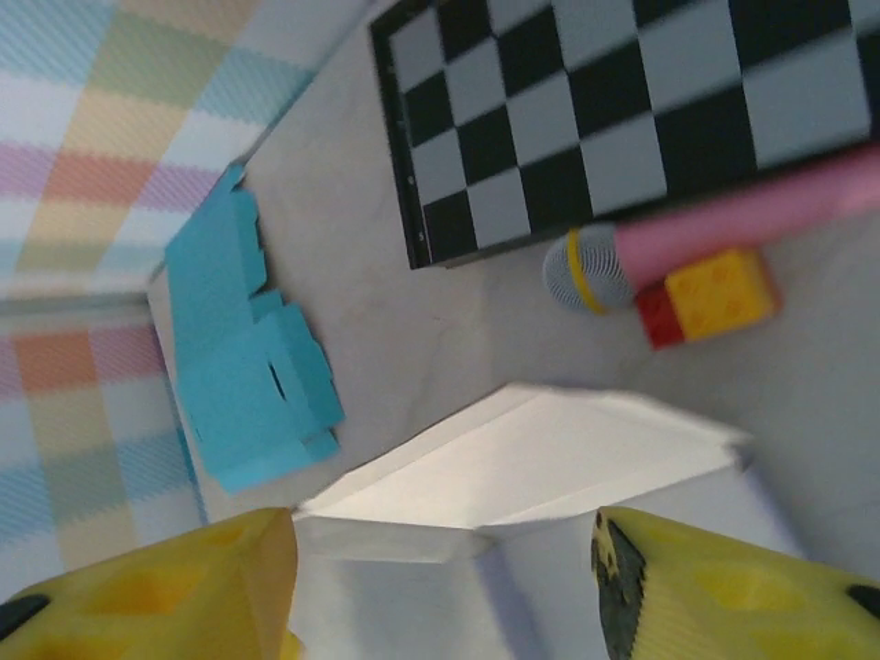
Question: How far to the side of the end effector does the yellow brick at (722, 294) lie? A rough figure will do. Answer in a sentence.
Answer: I need to move sideways to line up with the yellow brick at (722, 294), and the move is 125 mm to the right.

Question: As the gripper's camera sees it, which way, up or down, to aim at the box at (447, 546)? Answer in a sentence.
Answer: Judging by the wrist camera, the tool tip reaches alignment with the box at (447, 546) by moving down.

Question: how far to the pink microphone at (615, 260) from the fingertips
A rough figure will do. Answer in a sentence.
Answer: Distance from the claw tips to the pink microphone at (615, 260) is estimated at 223 mm.

Question: Looking at the gripper, is the red block at (664, 330) off to its left or its right? Answer in a sentence.
Answer: Relative to the end effector, the red block at (664, 330) falls on the right.

Question: How far does the TCP still need to travel forward to reach the level of the red block at (664, 330)? A rough figure will do. Answer in a sentence.
Answer: For the fingertips to be even with the red block at (664, 330), the arm must advance 195 mm.

Question: After going 80 mm forward, am I still short of the yellow brick at (722, 294)? True or false?
Answer: True

